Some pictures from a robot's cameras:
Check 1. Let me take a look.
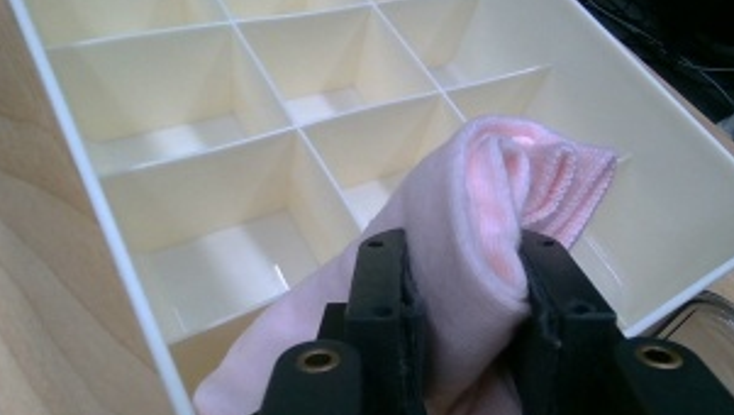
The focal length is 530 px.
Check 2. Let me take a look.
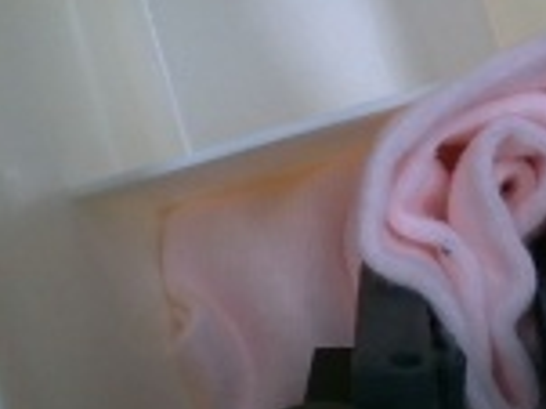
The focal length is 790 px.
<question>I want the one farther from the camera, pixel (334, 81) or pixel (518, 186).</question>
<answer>pixel (334, 81)</answer>
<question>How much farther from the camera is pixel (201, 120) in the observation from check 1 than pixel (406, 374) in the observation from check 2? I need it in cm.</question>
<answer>17.0</answer>
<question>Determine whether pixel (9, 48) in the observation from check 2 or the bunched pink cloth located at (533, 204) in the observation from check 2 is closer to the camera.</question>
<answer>bunched pink cloth located at (533, 204) in the observation from check 2</answer>
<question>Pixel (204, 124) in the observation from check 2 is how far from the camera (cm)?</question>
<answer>13.8</answer>
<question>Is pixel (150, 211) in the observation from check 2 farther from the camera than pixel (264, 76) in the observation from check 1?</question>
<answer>No</answer>
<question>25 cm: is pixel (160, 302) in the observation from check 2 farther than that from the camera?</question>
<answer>No</answer>
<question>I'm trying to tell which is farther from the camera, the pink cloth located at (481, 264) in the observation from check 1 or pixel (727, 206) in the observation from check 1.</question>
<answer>pixel (727, 206) in the observation from check 1</answer>
